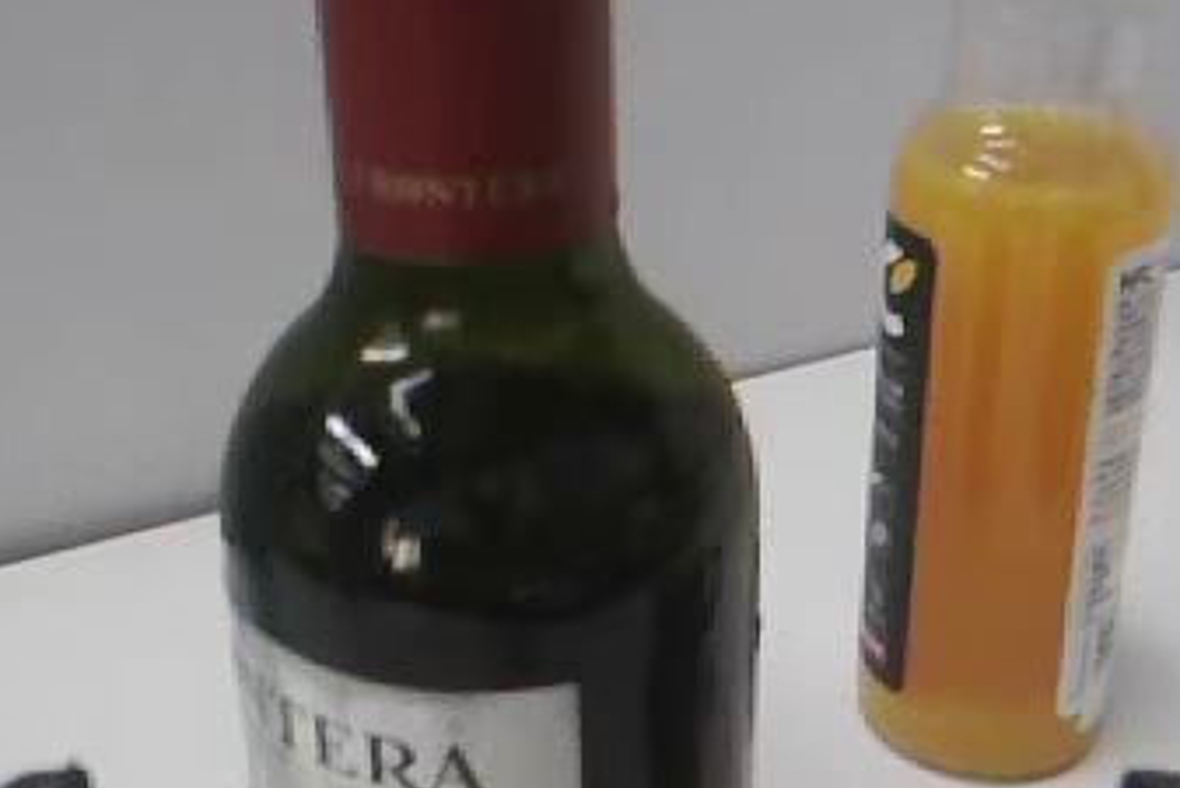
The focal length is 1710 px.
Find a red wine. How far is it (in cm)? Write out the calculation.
Pixel: (484, 488)
Opposite edges: (222, 490), (754, 490)
Size in pixels = 754 − 222 = 532 px
Physical size ≈ 6.2 cm
Distance = focal length × physical size ÷ size in pixels = 1710 × 6.2 ÷ 532 = 19.9 cm
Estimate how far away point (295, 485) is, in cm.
19.2
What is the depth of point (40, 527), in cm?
48.0
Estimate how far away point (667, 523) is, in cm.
18.8
